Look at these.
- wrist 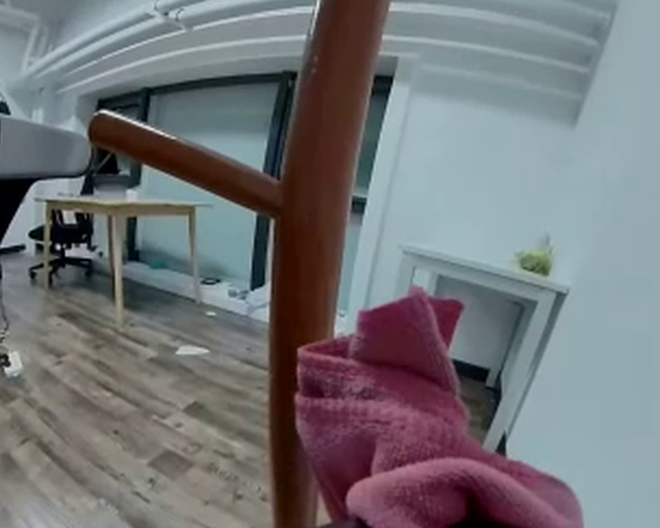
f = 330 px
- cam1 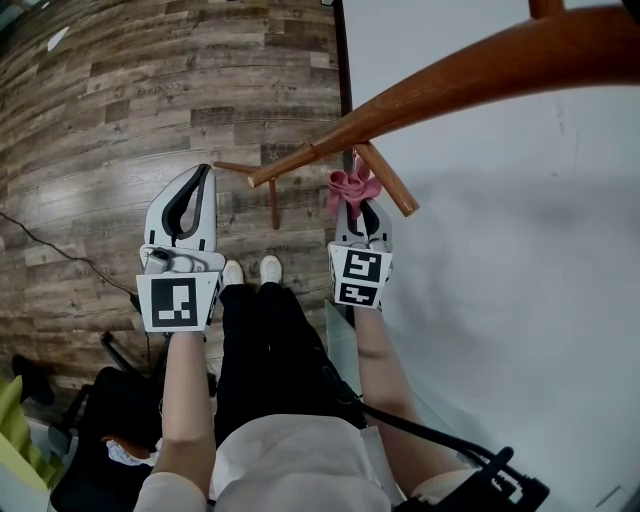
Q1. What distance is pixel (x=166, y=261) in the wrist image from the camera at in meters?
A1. around 3.82 meters

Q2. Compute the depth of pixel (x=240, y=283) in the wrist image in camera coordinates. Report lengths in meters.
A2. around 3.41 meters

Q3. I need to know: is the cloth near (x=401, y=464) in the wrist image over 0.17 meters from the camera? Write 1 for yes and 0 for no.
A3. 0

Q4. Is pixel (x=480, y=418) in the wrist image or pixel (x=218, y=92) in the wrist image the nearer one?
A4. pixel (x=480, y=418) in the wrist image

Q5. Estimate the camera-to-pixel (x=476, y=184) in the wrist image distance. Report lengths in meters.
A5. around 1.91 meters

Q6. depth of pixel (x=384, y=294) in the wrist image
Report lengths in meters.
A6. around 2.24 meters

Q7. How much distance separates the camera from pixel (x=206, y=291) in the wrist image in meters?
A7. around 3.14 meters

